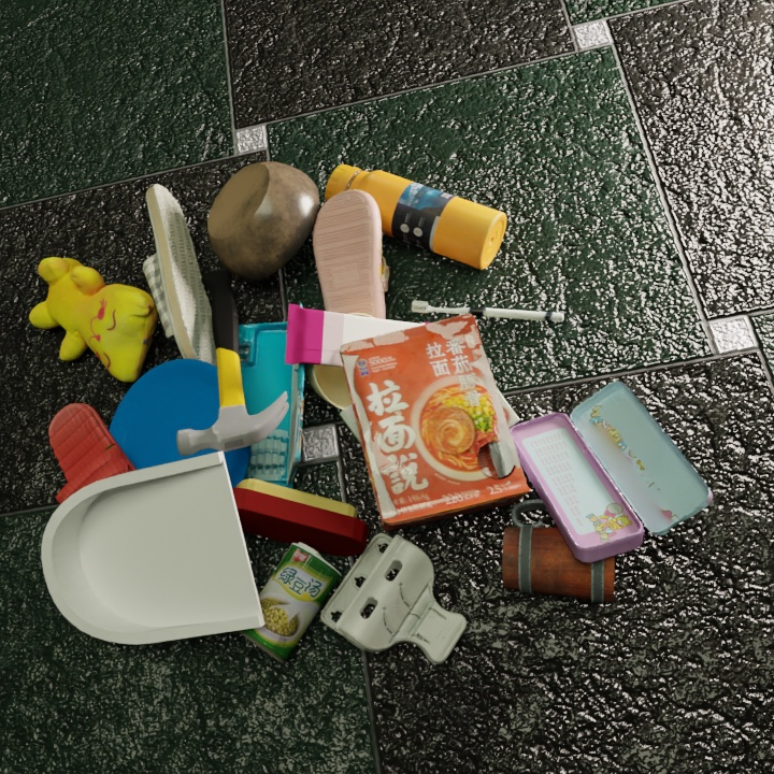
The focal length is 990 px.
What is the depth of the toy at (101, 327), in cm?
132.2
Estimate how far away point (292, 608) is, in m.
1.071
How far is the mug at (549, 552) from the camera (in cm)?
106.1
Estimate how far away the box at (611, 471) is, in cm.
105.6
